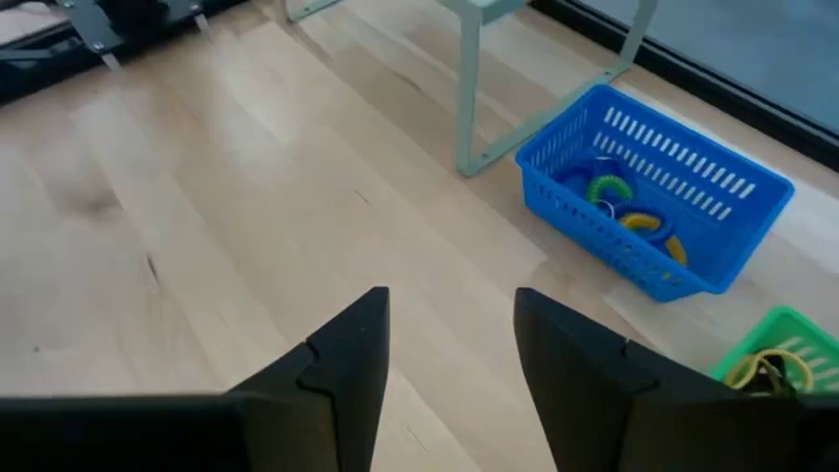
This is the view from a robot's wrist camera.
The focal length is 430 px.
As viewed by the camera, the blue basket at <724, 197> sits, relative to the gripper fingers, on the right.
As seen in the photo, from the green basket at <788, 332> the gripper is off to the left.
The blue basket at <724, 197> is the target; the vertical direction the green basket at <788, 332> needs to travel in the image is up.
